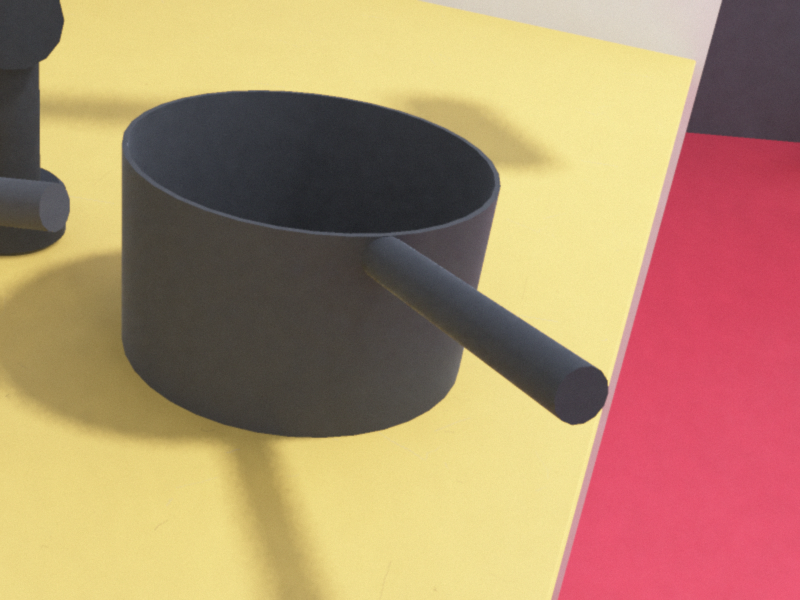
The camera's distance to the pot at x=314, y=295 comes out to 21in.
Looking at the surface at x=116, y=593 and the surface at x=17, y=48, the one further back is the surface at x=17, y=48.
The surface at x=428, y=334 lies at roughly 23in from the camera.
